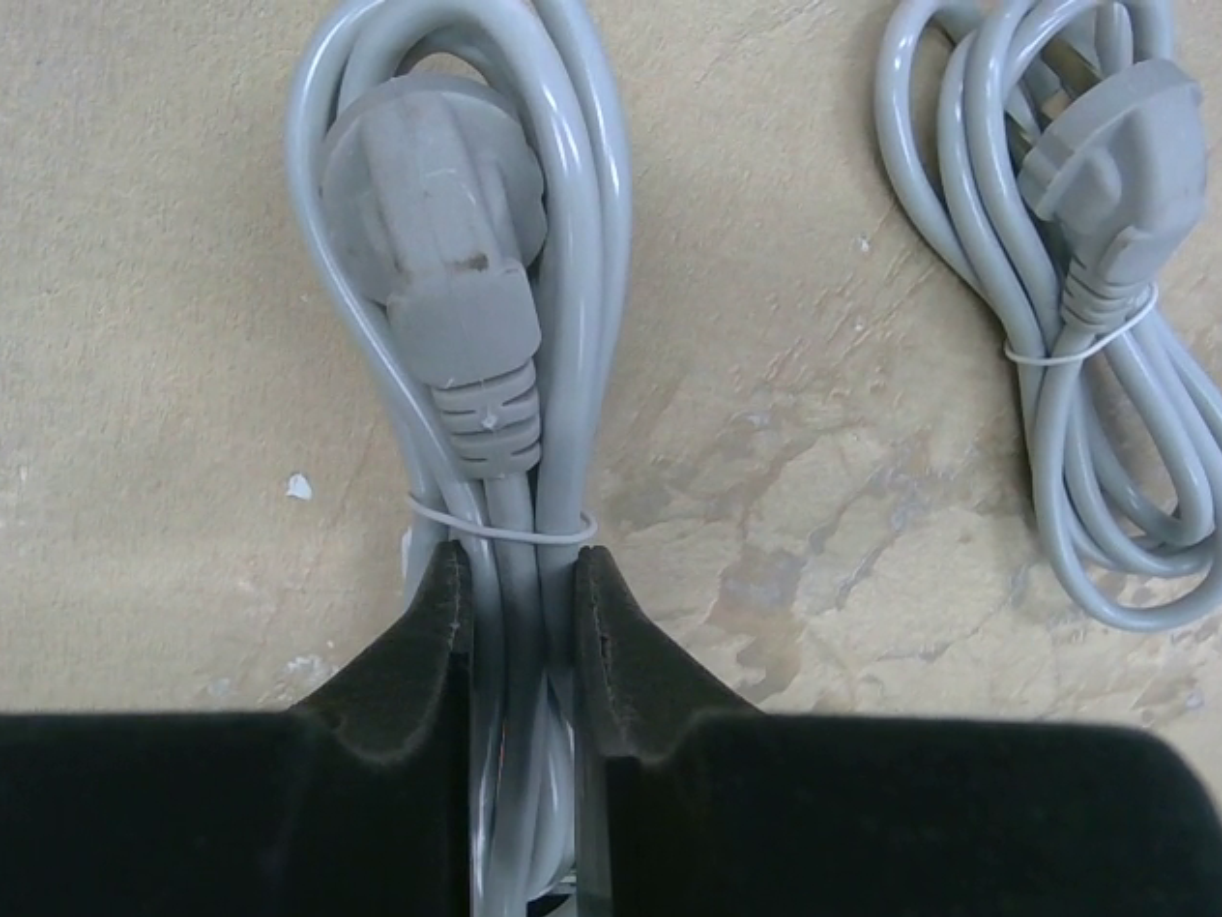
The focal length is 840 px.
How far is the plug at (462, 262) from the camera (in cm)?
11.3
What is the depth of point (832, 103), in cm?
18.9
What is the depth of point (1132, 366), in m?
0.207
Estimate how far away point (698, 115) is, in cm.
18.1
